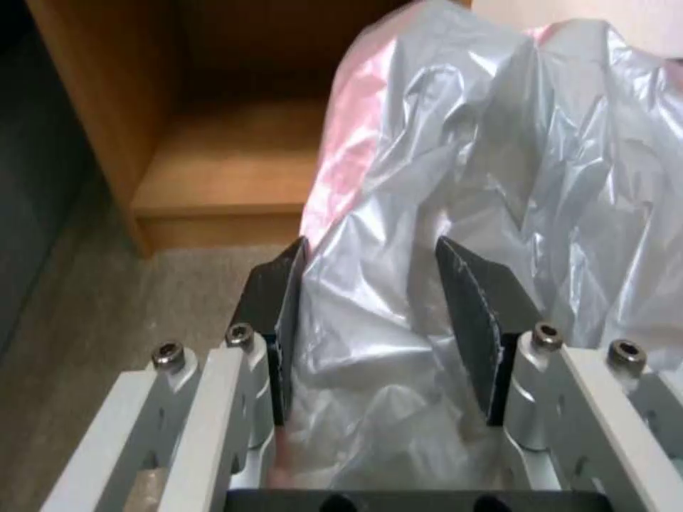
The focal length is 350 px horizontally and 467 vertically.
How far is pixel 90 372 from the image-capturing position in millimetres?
381

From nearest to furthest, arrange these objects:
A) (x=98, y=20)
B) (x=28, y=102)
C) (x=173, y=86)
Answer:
(x=98, y=20) → (x=28, y=102) → (x=173, y=86)

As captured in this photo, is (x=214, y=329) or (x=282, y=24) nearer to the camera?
(x=214, y=329)

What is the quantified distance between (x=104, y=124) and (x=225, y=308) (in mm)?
203

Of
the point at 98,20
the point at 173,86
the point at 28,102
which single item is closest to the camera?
the point at 98,20

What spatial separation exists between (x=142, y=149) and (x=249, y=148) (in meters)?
0.137

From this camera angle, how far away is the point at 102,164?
0.390m

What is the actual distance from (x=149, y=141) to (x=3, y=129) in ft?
0.491

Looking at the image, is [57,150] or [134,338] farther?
[57,150]

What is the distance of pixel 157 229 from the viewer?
0.450 m

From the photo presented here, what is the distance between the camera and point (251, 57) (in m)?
0.616

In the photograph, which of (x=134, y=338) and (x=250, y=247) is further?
(x=250, y=247)

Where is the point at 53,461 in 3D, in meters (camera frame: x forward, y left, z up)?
(0.334, 0.283, -0.150)

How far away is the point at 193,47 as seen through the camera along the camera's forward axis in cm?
60.5

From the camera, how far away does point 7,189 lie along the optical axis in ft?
1.314

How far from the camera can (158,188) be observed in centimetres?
44.6

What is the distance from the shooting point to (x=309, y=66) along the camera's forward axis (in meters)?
0.614

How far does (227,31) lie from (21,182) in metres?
0.347

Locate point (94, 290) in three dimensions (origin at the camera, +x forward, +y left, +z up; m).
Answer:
(0.435, 0.316, -0.031)

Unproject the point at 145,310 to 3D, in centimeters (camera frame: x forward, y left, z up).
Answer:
(42.1, 24.2, -4.9)

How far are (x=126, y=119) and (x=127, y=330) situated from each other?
192 millimetres

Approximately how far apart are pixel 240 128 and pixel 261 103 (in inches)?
2.33

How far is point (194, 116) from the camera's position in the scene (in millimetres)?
531
